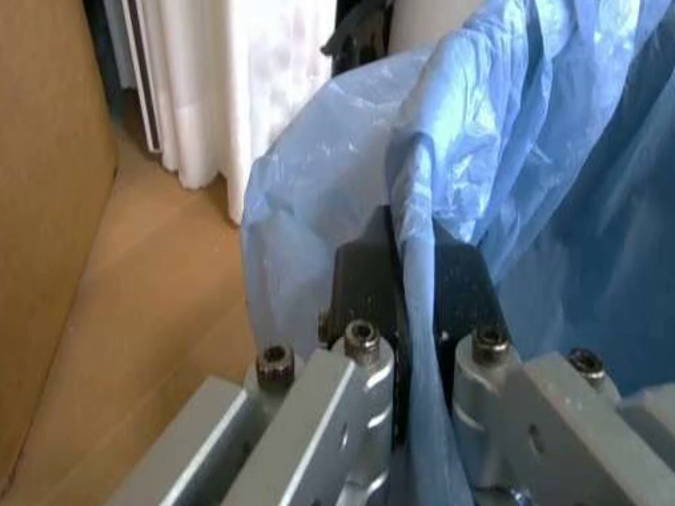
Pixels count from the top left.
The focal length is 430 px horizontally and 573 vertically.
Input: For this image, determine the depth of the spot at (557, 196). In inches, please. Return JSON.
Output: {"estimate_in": 7}
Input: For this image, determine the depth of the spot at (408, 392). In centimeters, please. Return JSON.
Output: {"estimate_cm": 10}
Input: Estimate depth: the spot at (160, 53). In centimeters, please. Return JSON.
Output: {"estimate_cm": 49}
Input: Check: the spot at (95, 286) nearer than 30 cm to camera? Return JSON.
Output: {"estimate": false}
